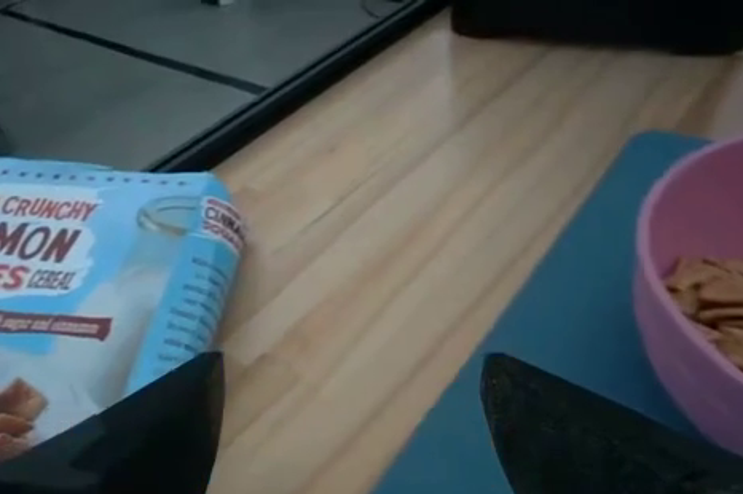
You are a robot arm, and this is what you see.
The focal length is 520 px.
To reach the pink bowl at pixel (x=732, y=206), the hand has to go right.
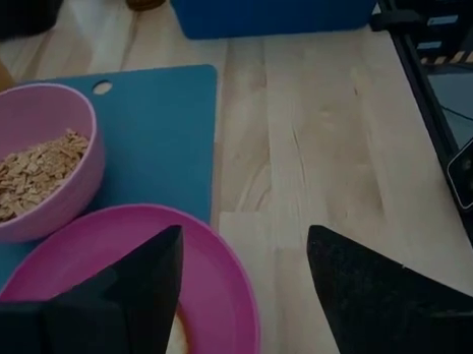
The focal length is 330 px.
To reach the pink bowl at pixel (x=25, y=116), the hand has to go left.
